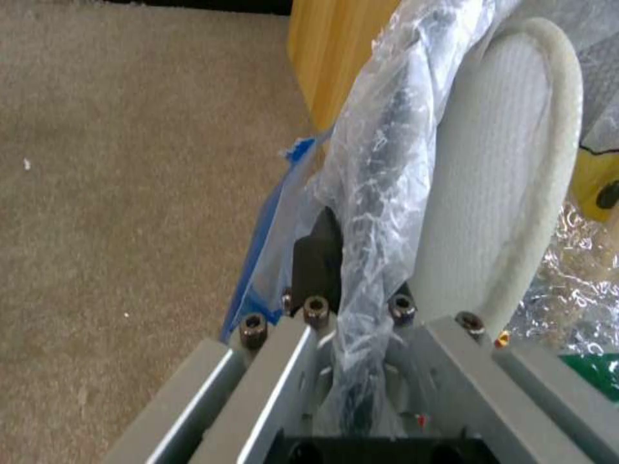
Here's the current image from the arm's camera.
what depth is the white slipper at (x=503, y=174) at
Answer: approx. 118 millimeters
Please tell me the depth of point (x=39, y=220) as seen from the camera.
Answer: approx. 420 millimeters
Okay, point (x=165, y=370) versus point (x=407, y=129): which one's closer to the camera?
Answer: point (x=407, y=129)
